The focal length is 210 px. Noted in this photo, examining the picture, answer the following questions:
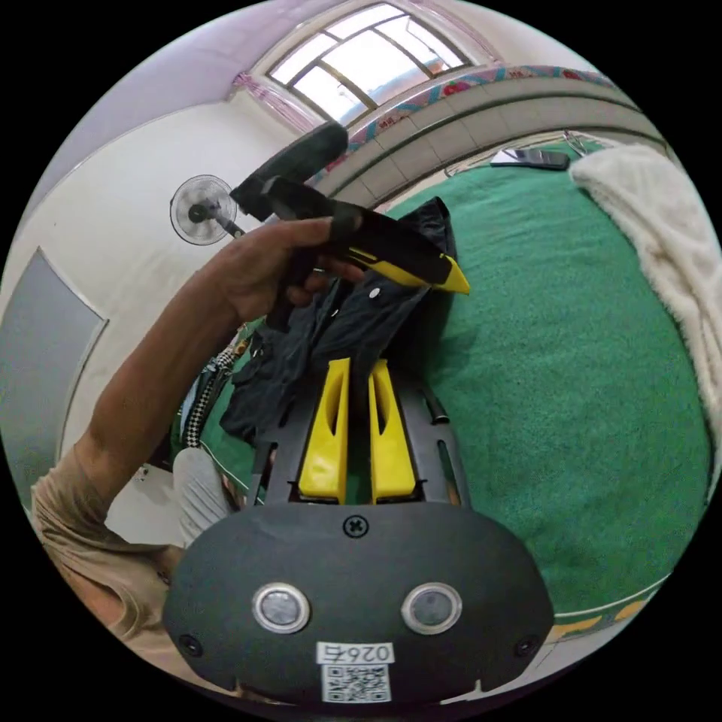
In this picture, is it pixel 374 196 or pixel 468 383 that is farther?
pixel 374 196

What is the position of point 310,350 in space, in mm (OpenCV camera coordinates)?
(-109, -32, 441)

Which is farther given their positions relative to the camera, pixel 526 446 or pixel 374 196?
pixel 374 196

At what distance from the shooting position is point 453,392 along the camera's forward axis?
8.21 inches

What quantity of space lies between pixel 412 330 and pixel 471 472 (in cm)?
19.1

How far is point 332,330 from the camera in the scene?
1.362ft

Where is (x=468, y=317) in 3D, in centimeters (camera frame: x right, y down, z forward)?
(13.4, -5.9, 23.9)

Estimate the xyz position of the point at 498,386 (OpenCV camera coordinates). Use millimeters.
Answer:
(133, 20, 179)

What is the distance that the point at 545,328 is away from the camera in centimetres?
16.6

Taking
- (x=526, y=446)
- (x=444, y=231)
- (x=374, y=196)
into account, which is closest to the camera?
(x=526, y=446)

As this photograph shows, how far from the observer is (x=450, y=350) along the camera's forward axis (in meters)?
0.235

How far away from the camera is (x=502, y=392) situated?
0.173 metres

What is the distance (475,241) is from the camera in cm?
29.2

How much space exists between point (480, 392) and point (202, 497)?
73.0 centimetres

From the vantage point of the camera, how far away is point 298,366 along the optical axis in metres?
0.440

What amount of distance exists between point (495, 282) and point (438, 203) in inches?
11.33

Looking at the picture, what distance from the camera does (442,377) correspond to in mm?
227

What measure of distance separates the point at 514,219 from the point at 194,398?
4.341 feet

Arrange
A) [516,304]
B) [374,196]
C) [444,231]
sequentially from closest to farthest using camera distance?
[516,304], [444,231], [374,196]

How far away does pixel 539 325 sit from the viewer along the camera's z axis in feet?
0.563

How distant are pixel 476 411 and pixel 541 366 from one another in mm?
78

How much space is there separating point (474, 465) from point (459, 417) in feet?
0.162
